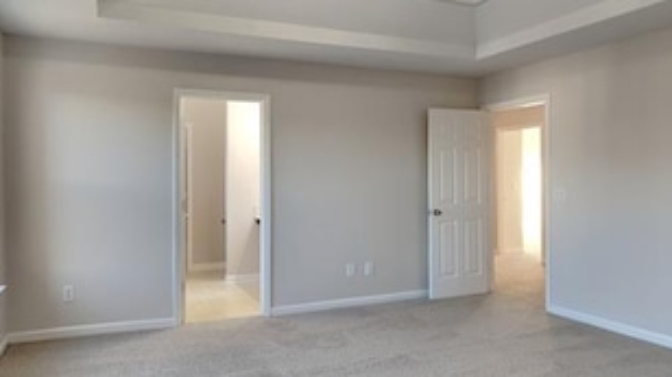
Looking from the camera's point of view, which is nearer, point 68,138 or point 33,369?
point 33,369

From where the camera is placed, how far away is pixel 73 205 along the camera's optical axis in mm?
3752

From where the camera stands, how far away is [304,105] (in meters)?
4.72

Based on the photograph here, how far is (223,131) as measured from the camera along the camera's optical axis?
6905 mm

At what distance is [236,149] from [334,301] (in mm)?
2221

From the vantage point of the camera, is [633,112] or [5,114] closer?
[5,114]

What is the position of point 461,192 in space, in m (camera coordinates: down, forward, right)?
(0.06, 5.57, 1.25)

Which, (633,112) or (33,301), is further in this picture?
(633,112)

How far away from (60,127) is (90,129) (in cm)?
22

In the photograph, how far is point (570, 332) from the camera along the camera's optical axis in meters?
4.30

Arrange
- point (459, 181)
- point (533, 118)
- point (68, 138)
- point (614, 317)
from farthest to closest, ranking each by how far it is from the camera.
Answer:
1. point (533, 118)
2. point (459, 181)
3. point (614, 317)
4. point (68, 138)

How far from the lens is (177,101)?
4121mm

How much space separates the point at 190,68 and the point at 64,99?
1015 mm

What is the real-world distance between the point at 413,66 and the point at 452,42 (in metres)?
0.49

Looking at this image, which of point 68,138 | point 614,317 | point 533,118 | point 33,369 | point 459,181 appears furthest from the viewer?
point 533,118

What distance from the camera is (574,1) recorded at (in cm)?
384

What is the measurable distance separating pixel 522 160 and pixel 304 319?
5842mm

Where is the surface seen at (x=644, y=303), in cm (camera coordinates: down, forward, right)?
(89, 422, 231)

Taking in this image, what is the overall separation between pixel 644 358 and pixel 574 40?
2.37 meters

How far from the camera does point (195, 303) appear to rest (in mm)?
4971

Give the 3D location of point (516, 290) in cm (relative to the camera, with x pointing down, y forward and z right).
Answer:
(111, 580, 188)

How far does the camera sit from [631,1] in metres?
3.57

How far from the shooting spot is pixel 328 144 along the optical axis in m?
4.86
